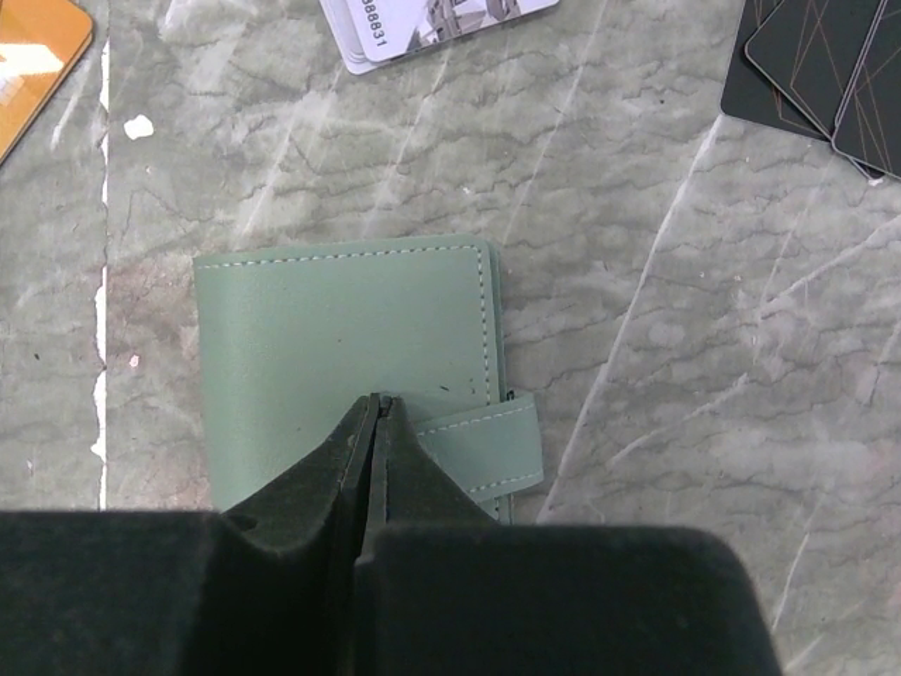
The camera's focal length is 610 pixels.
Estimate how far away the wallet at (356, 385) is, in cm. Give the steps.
Physical size ≈ 7.6 cm
Edge pixels: (203, 395), (505, 377)
Size in the image = sqrt((505 - 203)^2 + (395 - 377)^2) = 303 px
Depth = focal length * physical size / size in the image = 610 * 7.6 / 303 = 15.3 cm
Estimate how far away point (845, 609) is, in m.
0.177
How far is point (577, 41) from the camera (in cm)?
16.0
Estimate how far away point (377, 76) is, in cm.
15.7
